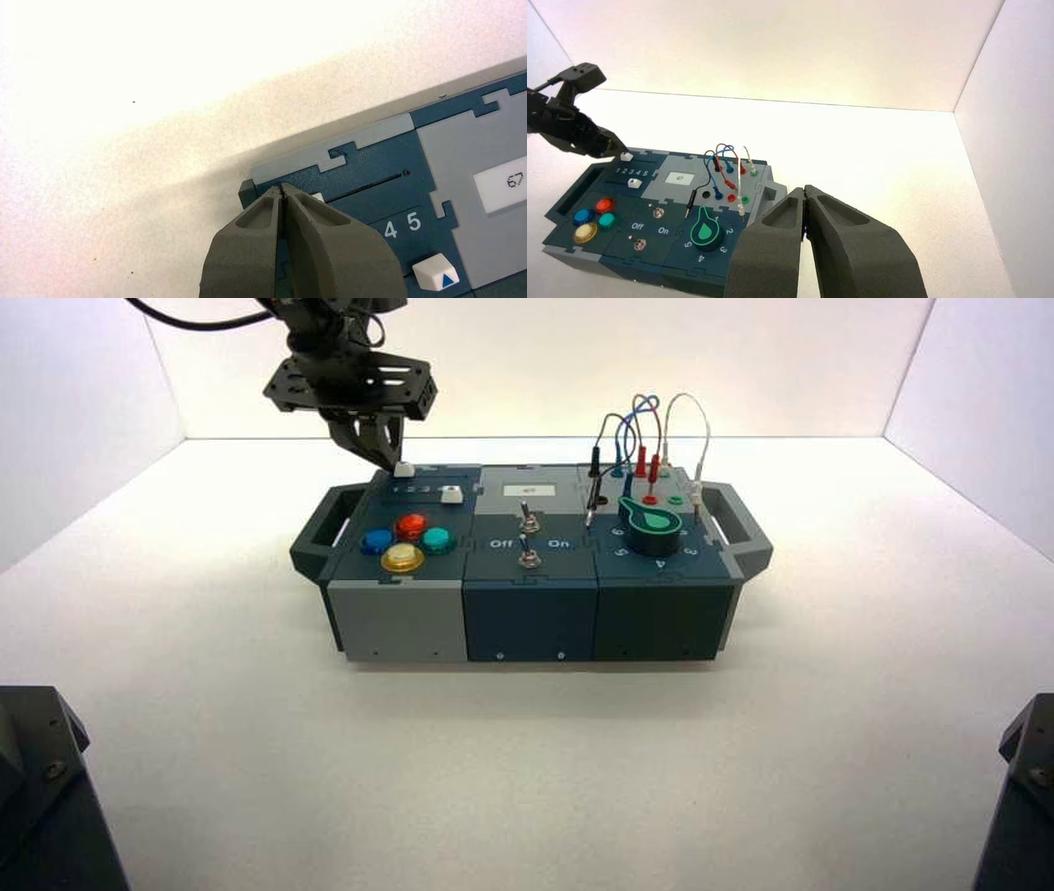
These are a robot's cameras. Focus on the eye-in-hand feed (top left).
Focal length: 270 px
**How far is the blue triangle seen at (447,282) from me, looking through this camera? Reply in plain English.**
From the viewpoint of this photo, the blue triangle seen at (447,282) is 5.5 in away.

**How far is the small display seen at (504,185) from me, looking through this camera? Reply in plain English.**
From the viewpoint of this photo, the small display seen at (504,185) is 6.2 in away.

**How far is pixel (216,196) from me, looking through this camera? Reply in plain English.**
From the viewpoint of this photo, pixel (216,196) is 9.2 in away.

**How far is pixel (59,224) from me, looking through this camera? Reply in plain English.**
From the viewpoint of this photo, pixel (59,224) is 8.9 in away.

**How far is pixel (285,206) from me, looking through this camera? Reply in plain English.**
From the viewpoint of this photo, pixel (285,206) is 5.1 in away.

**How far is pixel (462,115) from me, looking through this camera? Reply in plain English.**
From the viewpoint of this photo, pixel (462,115) is 6.2 in away.

